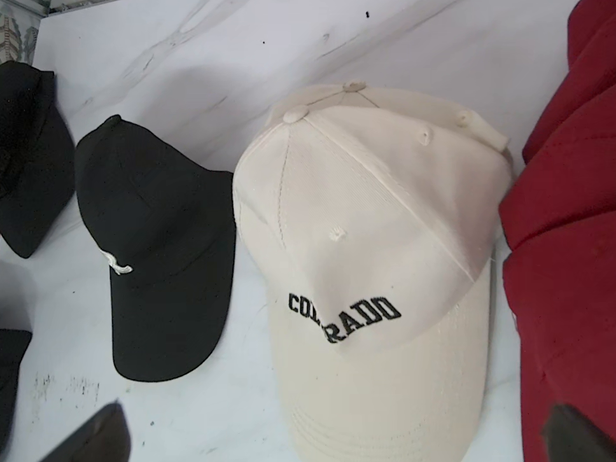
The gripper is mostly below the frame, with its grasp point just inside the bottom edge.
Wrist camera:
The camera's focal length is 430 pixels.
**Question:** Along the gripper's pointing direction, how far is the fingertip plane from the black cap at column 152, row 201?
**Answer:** 0.230 meters

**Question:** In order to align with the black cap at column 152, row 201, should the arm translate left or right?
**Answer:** left

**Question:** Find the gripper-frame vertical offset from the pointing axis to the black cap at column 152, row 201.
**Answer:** down by 0.068 meters

